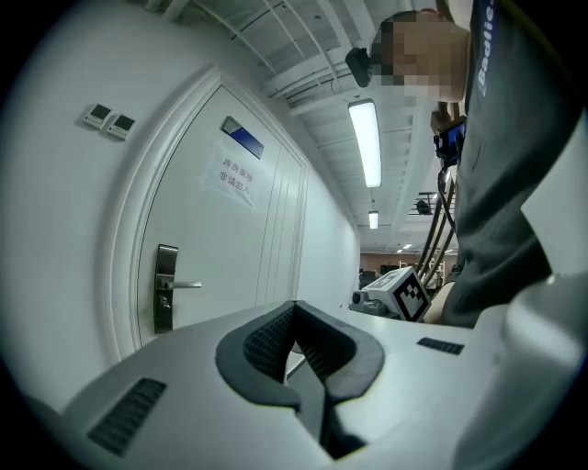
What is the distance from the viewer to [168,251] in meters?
0.396

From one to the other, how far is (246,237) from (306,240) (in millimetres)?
690

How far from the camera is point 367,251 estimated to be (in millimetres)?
4465

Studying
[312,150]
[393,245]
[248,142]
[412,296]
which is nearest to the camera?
[412,296]

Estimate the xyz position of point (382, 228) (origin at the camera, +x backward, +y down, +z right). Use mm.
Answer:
(-3644, -188, 2589)

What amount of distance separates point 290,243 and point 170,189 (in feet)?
2.702

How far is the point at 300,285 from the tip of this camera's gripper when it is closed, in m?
1.169

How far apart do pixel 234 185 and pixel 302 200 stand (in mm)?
669

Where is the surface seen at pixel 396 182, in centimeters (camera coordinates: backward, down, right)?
(-197.6, -89.8, 175.4)

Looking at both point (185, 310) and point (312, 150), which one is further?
point (312, 150)

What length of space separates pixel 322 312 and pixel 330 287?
2.025 meters

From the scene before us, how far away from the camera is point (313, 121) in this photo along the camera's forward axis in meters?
1.256

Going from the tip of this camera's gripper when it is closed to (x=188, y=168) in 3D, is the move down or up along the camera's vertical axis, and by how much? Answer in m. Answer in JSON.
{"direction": "up", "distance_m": 0.323}

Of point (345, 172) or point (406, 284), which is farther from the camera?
point (345, 172)

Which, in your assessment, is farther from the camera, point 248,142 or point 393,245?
point 393,245

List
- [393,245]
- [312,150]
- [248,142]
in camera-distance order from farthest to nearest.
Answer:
[393,245], [312,150], [248,142]

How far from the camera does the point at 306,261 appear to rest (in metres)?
1.295

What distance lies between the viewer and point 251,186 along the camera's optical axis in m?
0.740

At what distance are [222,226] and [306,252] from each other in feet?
2.800

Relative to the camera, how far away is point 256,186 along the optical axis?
0.778 metres

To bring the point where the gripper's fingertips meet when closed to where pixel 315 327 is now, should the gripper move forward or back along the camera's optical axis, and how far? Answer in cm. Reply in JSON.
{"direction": "back", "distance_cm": 3.0}

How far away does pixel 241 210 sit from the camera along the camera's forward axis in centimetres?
68.8

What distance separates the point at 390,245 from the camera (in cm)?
409.3

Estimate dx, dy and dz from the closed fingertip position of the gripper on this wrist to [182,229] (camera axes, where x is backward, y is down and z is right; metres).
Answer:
(-0.340, -0.075, -0.436)

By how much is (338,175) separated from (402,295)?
2.336 meters

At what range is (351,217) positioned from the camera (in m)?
3.319

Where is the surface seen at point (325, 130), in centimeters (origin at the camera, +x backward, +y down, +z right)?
(-134.9, -119.0, 36.4)
